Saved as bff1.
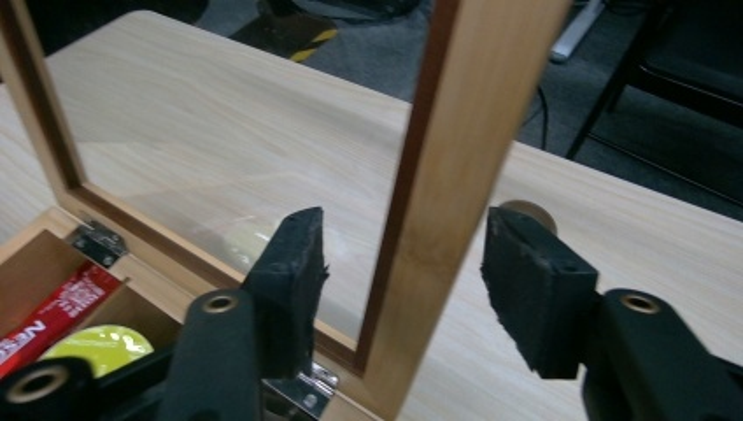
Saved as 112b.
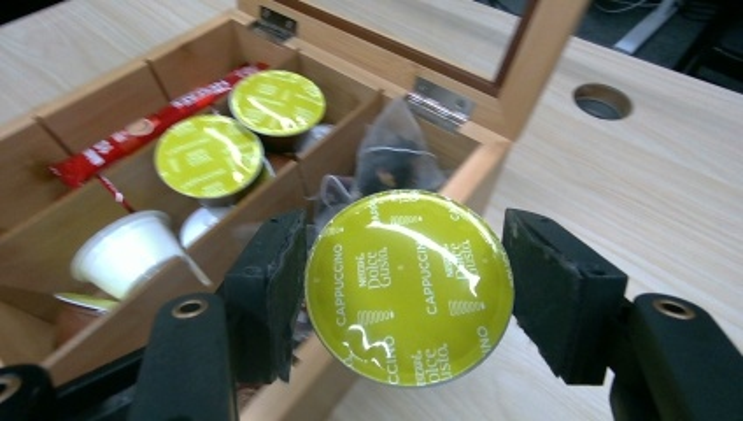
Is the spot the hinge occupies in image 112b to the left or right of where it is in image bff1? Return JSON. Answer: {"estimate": "right"}
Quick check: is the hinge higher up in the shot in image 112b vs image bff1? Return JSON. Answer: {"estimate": "yes"}
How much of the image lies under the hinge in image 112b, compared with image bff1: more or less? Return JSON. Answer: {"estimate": "more"}
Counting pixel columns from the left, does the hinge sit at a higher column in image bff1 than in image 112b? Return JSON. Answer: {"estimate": "no"}
